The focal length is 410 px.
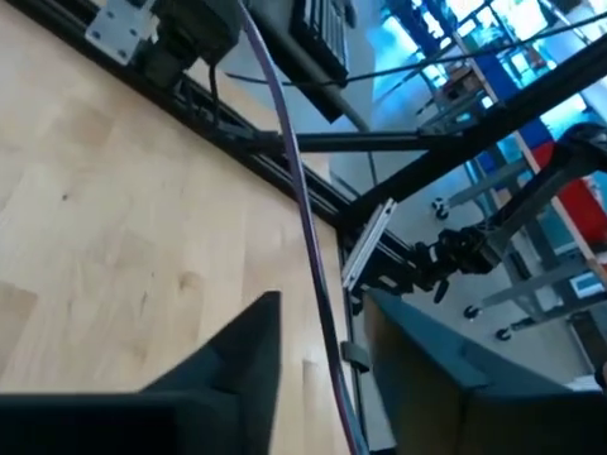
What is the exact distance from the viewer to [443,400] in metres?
0.066

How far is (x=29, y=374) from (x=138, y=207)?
7.17 inches

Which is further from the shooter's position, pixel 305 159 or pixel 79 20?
pixel 305 159

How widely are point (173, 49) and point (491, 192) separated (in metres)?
4.128

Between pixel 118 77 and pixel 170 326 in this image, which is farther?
pixel 118 77

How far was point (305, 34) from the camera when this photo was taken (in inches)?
30.45

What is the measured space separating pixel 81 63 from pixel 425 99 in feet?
18.316

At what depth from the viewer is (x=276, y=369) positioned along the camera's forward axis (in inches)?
3.62

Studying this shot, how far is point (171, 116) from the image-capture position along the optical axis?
1.658ft

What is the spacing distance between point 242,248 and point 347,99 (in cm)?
47.9

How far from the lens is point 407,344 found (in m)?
0.078

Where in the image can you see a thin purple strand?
(310, 240)

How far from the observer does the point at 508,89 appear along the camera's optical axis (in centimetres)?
438.8

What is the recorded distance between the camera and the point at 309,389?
456 mm

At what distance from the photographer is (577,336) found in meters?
4.654

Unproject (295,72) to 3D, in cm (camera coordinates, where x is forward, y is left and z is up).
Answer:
(79.4, 1.7, 29.9)

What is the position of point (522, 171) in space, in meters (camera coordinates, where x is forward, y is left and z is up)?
(3.741, -1.946, 0.500)
